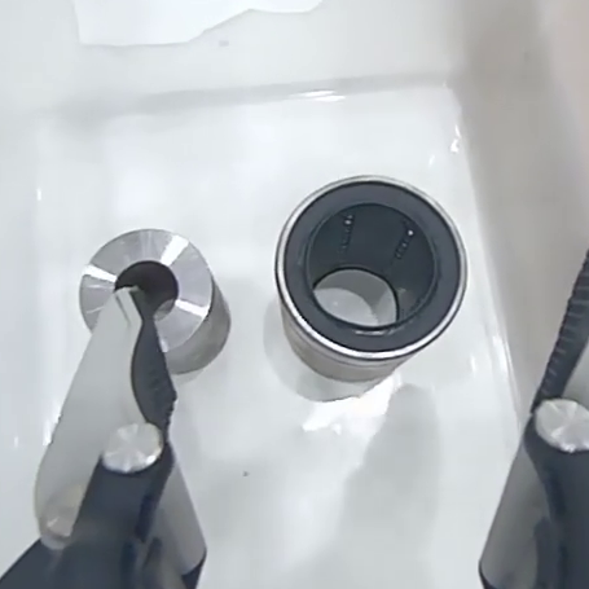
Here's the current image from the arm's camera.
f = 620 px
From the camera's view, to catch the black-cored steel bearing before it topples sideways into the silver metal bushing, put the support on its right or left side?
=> left
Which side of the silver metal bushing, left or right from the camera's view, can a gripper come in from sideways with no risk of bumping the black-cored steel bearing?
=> left
